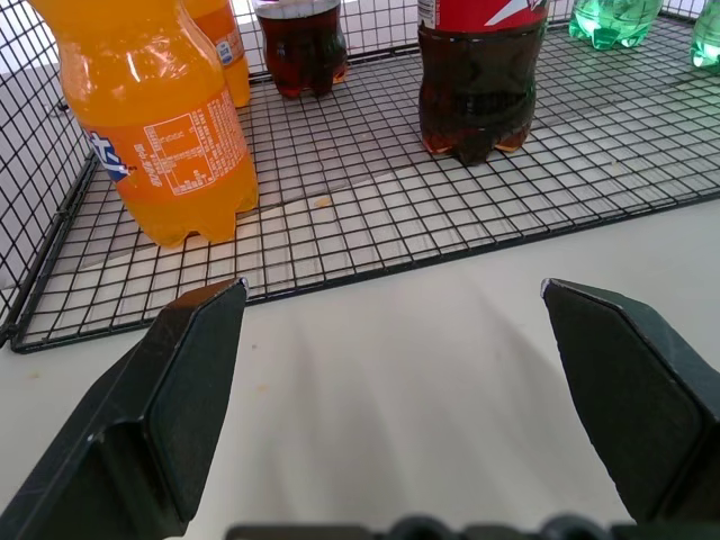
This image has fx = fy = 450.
Seen from the camera, the spot at pixel [162, 30] lies at a depth of 16.4 cm.
When the spot at pixel [644, 482] and the spot at pixel [327, 267] are compared by camera distance, the farther is the spot at pixel [327, 267].
The straight-line distance between the spot at pixel [327, 267] and the spot at pixel [513, 389] is 9.3 cm.
Between the spot at pixel [711, 323] and the spot at pixel [232, 191], the object deeper in the scene is the spot at pixel [232, 191].
Relative to the camera, the spot at pixel [187, 127] sits at a depth of 17.8 cm.
